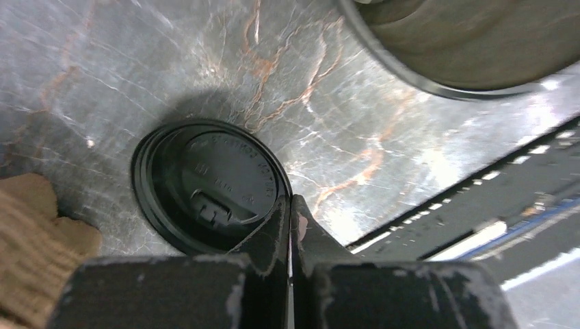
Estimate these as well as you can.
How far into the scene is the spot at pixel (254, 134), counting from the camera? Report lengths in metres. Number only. 0.171
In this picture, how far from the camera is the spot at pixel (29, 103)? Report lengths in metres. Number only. 0.151
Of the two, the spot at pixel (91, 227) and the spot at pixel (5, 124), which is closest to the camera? spot at pixel (5, 124)
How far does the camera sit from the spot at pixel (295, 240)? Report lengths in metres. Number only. 0.089
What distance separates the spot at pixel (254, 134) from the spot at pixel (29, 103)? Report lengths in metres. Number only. 0.117
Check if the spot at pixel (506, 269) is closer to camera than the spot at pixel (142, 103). no
